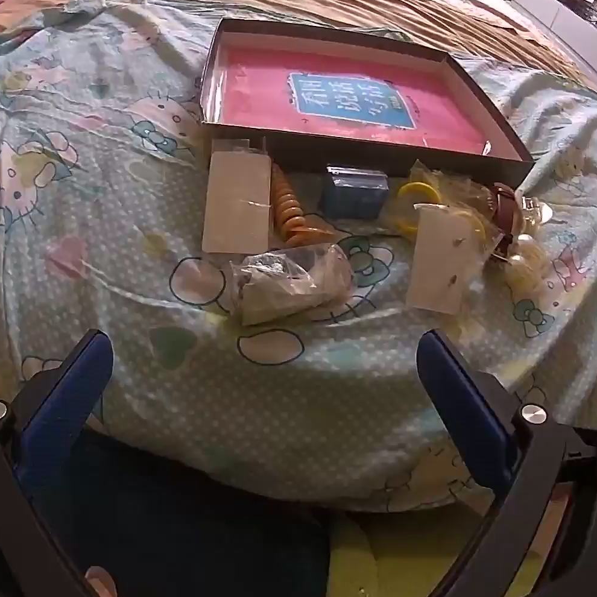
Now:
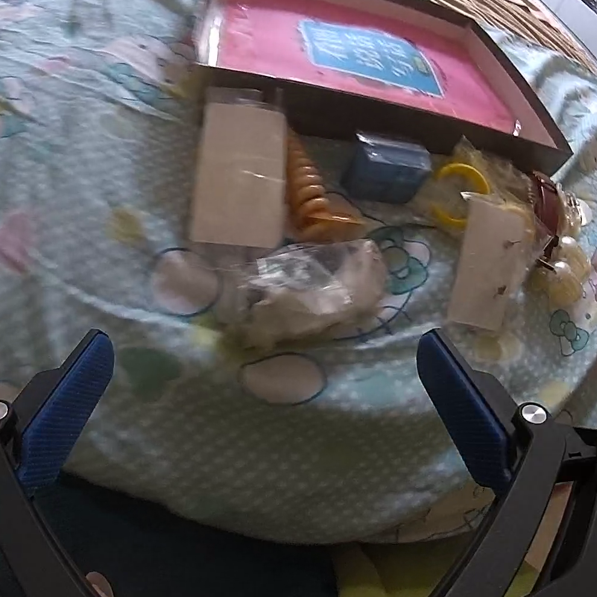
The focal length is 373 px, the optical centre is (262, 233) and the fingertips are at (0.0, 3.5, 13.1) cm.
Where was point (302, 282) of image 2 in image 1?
[278, 272]
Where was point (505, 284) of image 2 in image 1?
[456, 275]
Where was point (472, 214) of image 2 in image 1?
[422, 220]
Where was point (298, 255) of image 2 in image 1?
[277, 254]
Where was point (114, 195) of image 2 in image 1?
[145, 222]
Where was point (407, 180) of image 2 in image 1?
[370, 199]
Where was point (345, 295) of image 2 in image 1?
[312, 282]
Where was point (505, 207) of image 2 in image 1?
[454, 212]
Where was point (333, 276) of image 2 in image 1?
[305, 271]
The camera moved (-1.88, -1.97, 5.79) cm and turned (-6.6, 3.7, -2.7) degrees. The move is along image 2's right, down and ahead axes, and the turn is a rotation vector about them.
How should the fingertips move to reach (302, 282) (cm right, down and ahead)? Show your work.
Match in image 1: (278, 272)
Lens distortion: small
Without the rotation = (278, 272) rotated by (6.6, -3.7, 2.7) degrees = (253, 229)
Disparity in y = 229 - 282 = -53 px
Pixels from centre = 229 - 233 = -4 px
Depth = (focal length × move down - pixels from centre × move ahead) / disparity = (373 × (-1.97) - (-4) × 5.79) / (-53) = (-734.81 - (-23.16)) / (-53) = -711.65 / (-53) = 13.4 cm
Right of the camera = (x - centre x) × depth / focal length = (302 - 262) × 13.4 / 373 = 1.4 cm
Down from the camera = (y - centre y) × depth / focal length = (282 - 233) × 13.4 / 373 = 1.8 cm
From the fingertips = (right, down, depth) - fingertips = (1.4, 1.8, 13.4) - (0.0, 3.5, 13.1) = (1.4, -1.7, 0.3) cm
Between the fingers? maybe
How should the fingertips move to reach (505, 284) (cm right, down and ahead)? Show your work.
Match in image 1: (456, 275)
Lens distortion: too large to triangulate
Depth ≈ 16.6 cm
Right of the camera ≈ 12.9 cm
Down from the camera ≈ 2.7 cm
From the fingertips = (right, down, depth) - fingertips = (12.9, 2.7, 16.6) - (0.0, 3.5, 13.1) = (12.9, -0.8, 3.5) cm
Between the fingers? no
